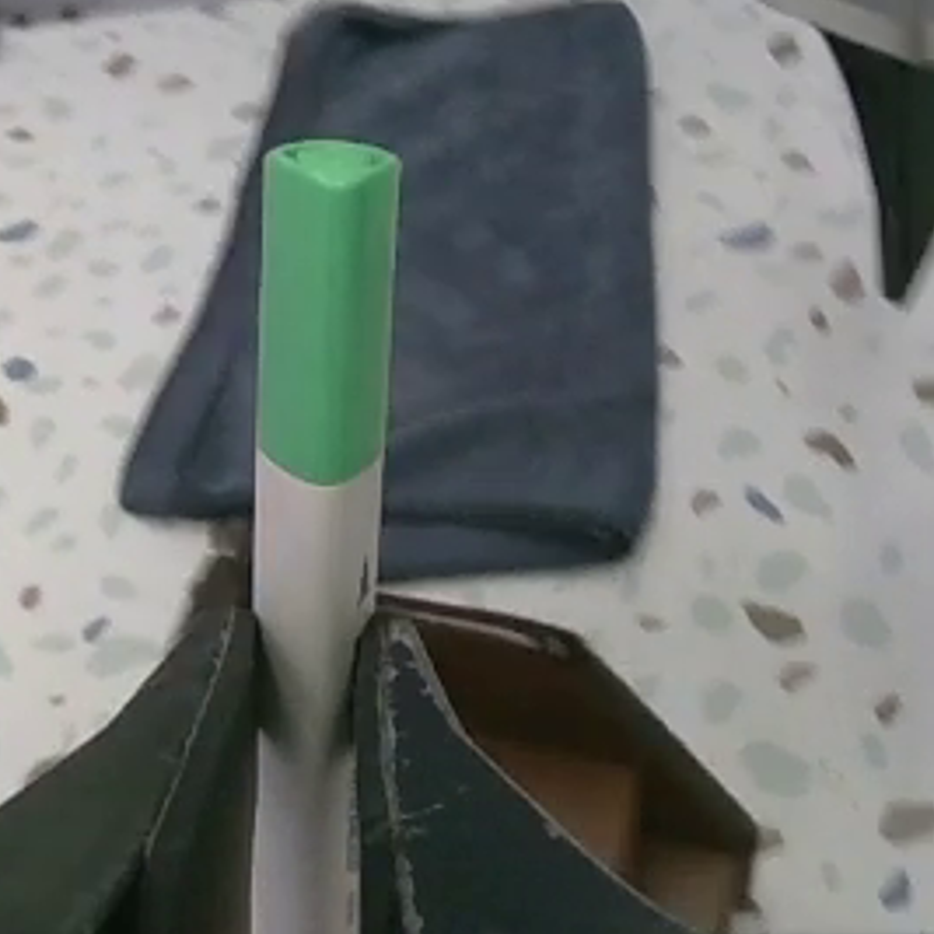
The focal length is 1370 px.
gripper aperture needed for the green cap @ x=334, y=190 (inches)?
0.5 in
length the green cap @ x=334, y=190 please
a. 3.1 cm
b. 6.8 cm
a
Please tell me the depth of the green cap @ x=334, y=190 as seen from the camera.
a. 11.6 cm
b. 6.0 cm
a
